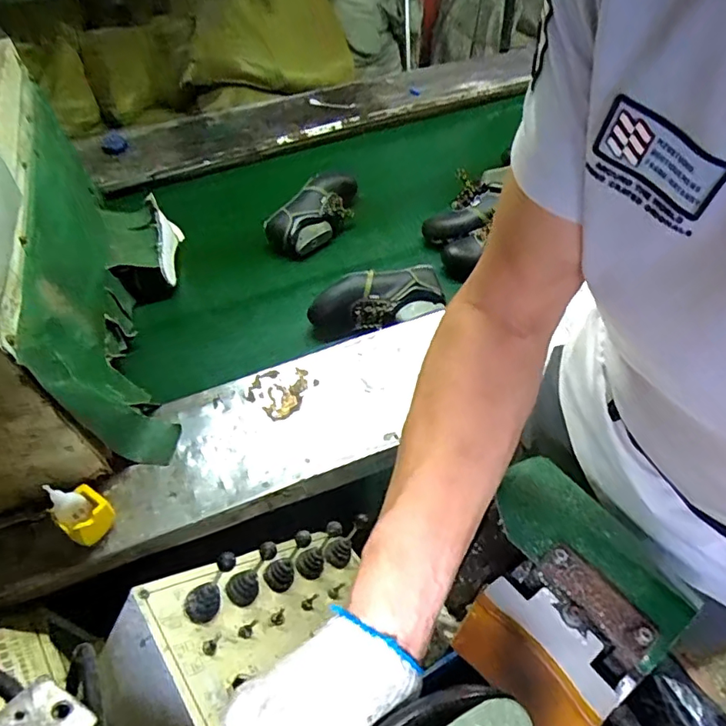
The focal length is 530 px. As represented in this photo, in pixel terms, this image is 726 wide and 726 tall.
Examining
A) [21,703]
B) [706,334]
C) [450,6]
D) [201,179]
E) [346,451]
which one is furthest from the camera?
[450,6]

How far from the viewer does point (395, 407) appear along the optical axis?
867 millimetres

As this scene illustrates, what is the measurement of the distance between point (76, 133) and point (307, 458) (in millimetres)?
2011

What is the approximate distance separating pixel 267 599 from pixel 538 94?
633mm

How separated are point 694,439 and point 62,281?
884mm

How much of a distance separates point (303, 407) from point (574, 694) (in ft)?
1.961

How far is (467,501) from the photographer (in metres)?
0.356

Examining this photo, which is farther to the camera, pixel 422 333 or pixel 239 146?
pixel 239 146

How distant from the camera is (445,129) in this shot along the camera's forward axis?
143.6 centimetres

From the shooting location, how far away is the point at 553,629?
1.218 ft

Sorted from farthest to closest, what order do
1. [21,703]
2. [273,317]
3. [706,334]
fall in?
[273,317], [21,703], [706,334]

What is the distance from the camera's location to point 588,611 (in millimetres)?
378

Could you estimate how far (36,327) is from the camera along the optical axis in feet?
2.293

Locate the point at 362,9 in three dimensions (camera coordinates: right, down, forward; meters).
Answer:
(-0.001, -1.307, 1.963)

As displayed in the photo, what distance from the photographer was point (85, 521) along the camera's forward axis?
733mm

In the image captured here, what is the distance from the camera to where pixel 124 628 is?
60.3 cm

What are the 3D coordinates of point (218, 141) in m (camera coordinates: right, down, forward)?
(-0.380, -0.585, 1.399)

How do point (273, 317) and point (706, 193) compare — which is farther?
point (273, 317)

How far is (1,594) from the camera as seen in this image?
722mm

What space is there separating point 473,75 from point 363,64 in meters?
0.715

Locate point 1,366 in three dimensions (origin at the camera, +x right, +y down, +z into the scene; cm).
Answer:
(-41.0, 0.4, 60.2)

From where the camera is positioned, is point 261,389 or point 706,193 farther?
point 261,389

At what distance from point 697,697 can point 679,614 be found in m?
0.213
